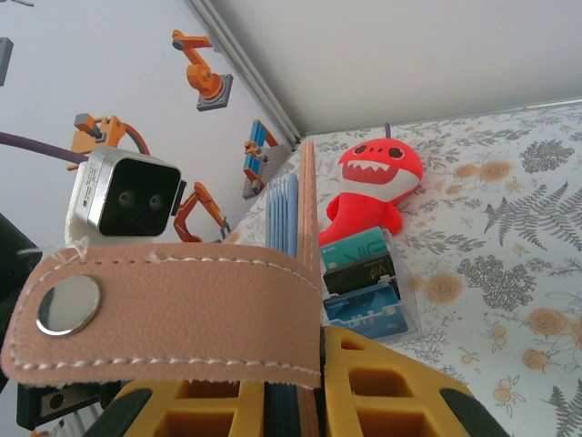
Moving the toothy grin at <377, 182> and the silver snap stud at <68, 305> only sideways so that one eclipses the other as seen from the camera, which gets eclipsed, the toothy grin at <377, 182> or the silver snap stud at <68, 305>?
the toothy grin
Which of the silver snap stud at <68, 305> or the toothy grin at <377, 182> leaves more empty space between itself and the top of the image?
the silver snap stud
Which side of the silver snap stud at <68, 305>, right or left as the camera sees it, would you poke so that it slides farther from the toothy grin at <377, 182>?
right
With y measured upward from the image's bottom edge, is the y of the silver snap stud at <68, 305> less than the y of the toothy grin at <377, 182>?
yes
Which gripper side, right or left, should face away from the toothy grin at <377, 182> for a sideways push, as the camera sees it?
left
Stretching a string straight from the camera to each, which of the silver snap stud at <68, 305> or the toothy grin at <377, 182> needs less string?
the silver snap stud
